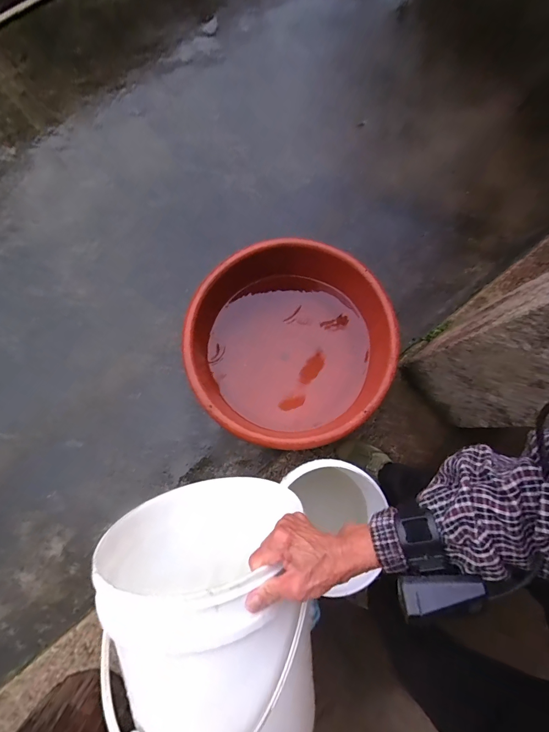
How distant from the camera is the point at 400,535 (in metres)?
0.319

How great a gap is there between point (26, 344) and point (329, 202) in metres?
1.126

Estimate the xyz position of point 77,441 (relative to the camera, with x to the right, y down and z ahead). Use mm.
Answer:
(-629, 241, 1094)

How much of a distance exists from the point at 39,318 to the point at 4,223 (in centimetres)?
41.5

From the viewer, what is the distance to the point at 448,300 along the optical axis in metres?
1.253

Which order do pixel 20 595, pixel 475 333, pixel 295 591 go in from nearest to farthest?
pixel 295 591 < pixel 475 333 < pixel 20 595

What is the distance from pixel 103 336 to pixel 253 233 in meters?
0.703

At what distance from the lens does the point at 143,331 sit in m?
1.157

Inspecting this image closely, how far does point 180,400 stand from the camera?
112.4 centimetres

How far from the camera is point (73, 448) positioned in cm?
109.3

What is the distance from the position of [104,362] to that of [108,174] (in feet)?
2.685

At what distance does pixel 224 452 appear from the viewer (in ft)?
3.605

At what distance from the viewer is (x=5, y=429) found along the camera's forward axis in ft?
3.534

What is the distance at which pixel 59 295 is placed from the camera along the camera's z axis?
3.840 ft

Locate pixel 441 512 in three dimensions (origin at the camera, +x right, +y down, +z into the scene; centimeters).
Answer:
(15.5, 13.6, 31.8)

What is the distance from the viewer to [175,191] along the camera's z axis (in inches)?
52.69

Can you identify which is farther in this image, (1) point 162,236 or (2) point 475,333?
(1) point 162,236

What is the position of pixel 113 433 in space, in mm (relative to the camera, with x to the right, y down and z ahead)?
(-517, 218, 1102)

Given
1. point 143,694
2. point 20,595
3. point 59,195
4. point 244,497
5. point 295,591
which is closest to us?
point 295,591

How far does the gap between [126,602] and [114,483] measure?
0.722m

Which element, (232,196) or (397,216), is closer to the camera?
(397,216)

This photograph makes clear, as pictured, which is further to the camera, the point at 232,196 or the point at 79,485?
the point at 232,196

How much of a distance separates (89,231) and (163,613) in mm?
1248
